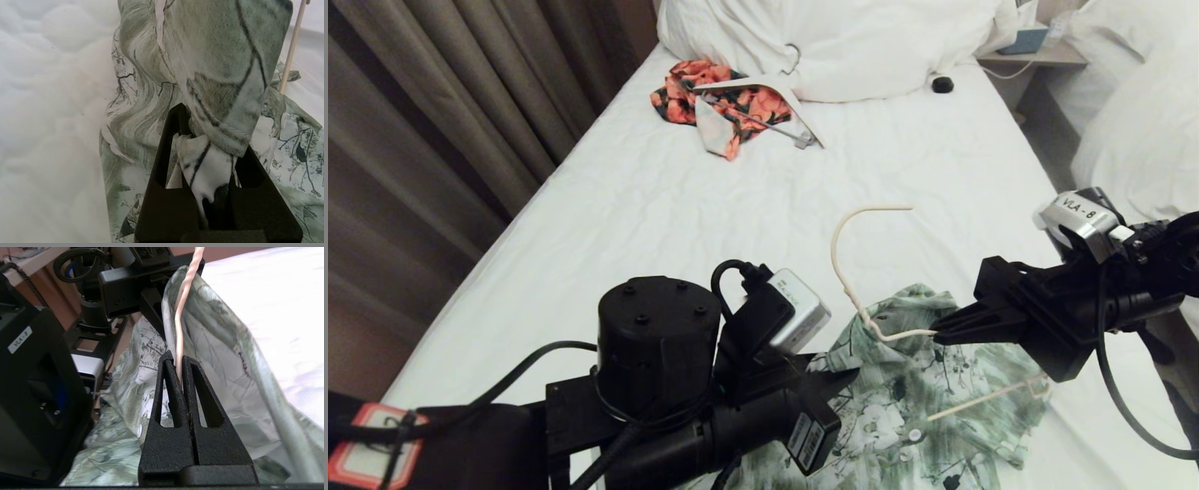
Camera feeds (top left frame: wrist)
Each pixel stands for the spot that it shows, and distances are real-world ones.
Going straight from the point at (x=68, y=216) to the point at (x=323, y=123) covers 333 mm.
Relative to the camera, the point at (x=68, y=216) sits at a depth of 251 mm.
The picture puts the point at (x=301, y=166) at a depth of 300 mm.
